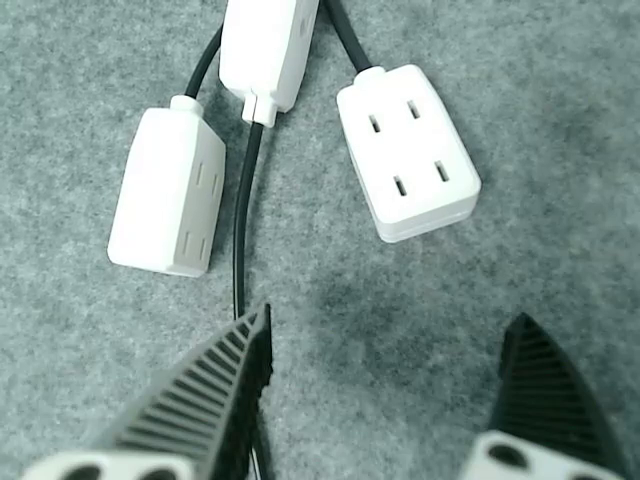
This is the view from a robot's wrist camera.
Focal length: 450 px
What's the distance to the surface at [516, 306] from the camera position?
Its depth is about 142 millimetres.
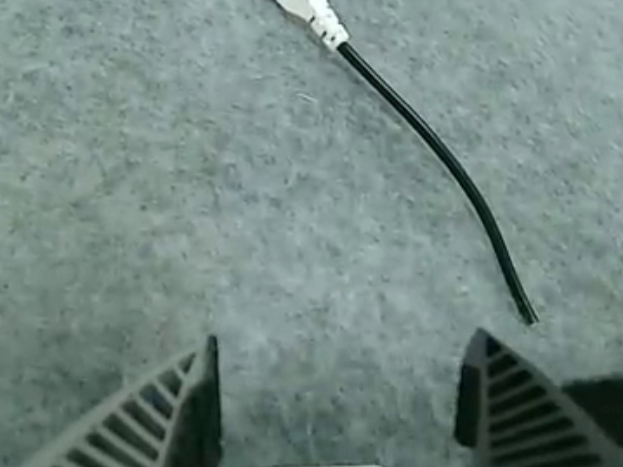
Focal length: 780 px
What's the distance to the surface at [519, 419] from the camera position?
Its depth is about 108 millimetres.
